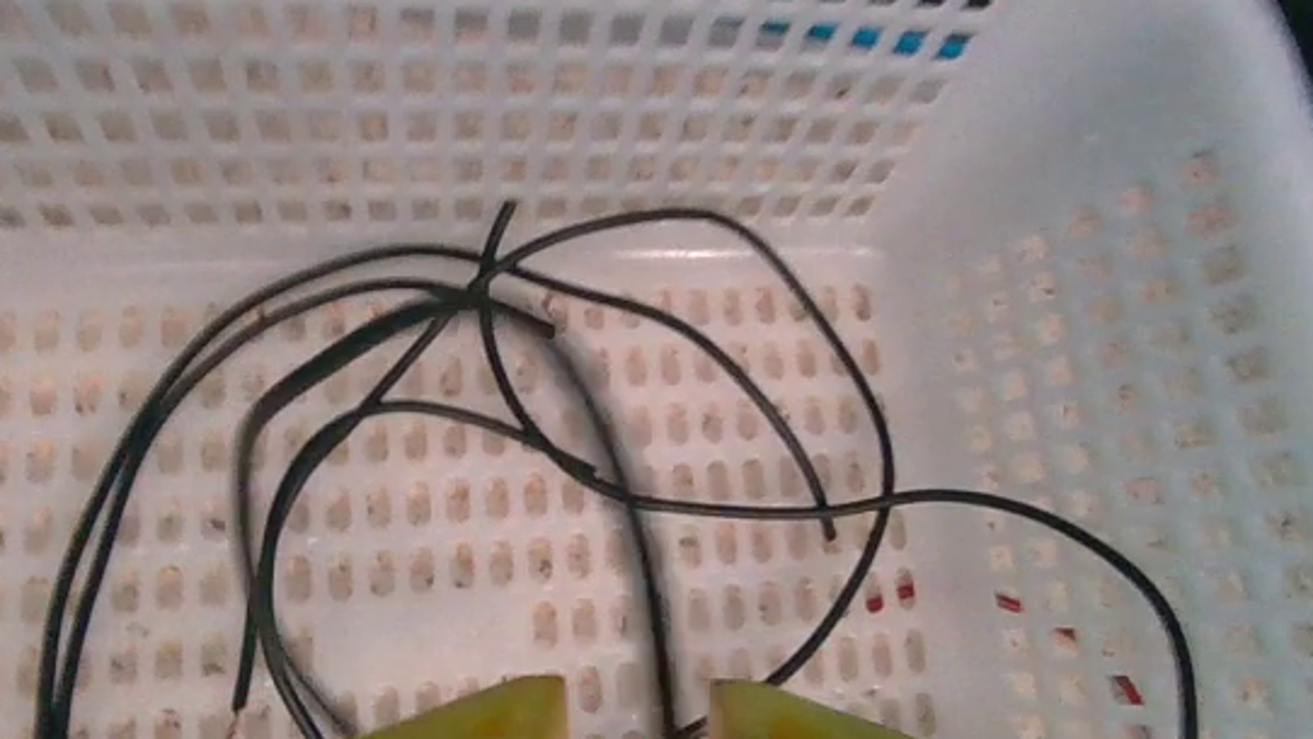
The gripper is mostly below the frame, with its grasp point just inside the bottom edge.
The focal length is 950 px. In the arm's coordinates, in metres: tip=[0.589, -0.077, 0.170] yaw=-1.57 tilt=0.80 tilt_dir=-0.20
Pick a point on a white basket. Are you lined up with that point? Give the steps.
White basket: pixel (168, 59)
Going straight down, the gripper lands at: (520, 703)
Gap right in the image ≈ -0.079 m
Gap up in the image ≈ 0.119 m
Image right, in the arm's axes = (cos(yaw), sin(yaw)) = (cos(-1.57), sin(-1.57)) = (0.001, -1.000)
Image up, in the arm's axes = (-sin(yaw), cos(yaw)) = (1.000, 0.001)
Move = gap right · image right + gap up · image up = -0.079 · (0.001, -1.000) + 0.119 · (1.000, 0.001) = (0.119, 0.079) m
Target = tip + move = (0.589, -0.077) + (0.119, 0.079) = (0.708, 0.002) m
Distance to move = √(0.119² + 0.079²) = 0.143 m
Lined up (within 0.02 m)? 0.143 ≥ 0.02, so no
